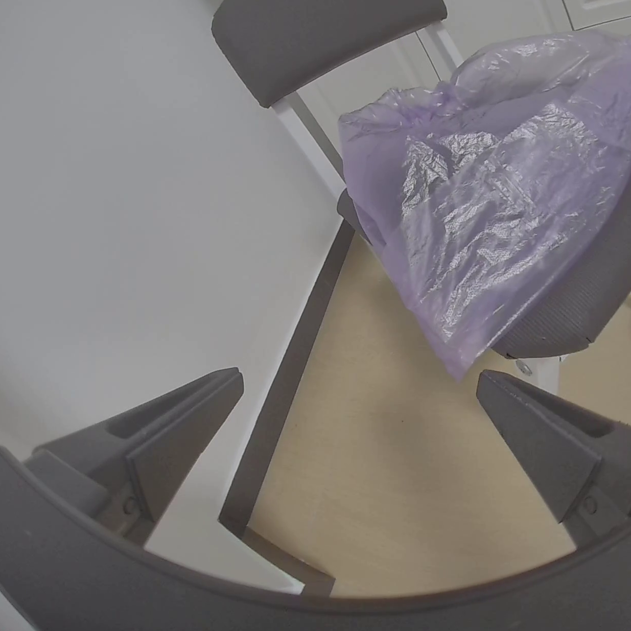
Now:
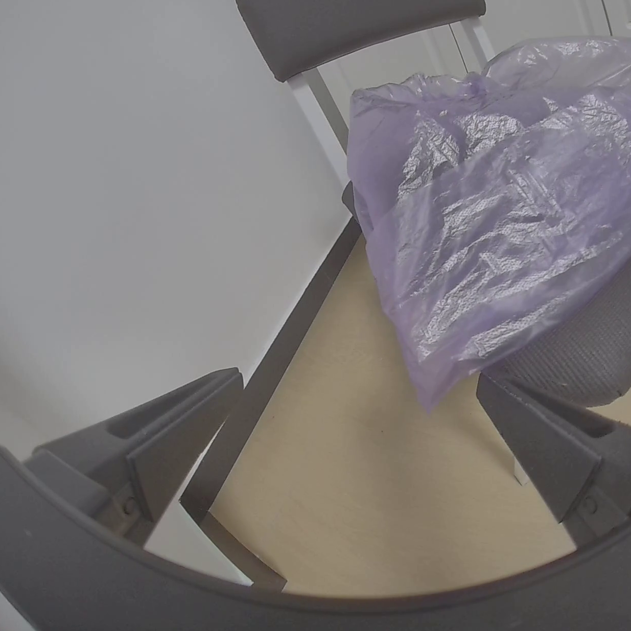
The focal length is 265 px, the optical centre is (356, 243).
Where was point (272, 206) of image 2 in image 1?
[266, 223]
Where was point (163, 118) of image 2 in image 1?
[150, 152]
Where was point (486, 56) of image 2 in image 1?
[452, 59]
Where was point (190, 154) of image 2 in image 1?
[181, 183]
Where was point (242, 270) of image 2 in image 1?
[246, 288]
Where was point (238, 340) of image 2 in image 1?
[252, 350]
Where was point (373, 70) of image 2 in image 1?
[346, 80]
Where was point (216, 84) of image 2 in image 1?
[196, 110]
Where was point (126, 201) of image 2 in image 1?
[127, 237]
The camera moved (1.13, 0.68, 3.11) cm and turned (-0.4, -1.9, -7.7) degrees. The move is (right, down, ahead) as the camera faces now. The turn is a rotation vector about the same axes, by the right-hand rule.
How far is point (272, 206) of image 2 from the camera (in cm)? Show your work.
Same point in image 1: (266, 223)
Lens distortion: small
Corrected for the turn = (266, 223) rotated by (0.4, 1.9, 7.7) degrees = (279, 210)
Shift in x = 279 - 272 = 7 px, too small to triangulate
Depth by eye ~ 77.9 cm
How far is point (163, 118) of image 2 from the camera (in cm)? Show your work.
Same point in image 1: (150, 152)
Lens distortion: too large to triangulate
Depth by eye ~ 51.2 cm
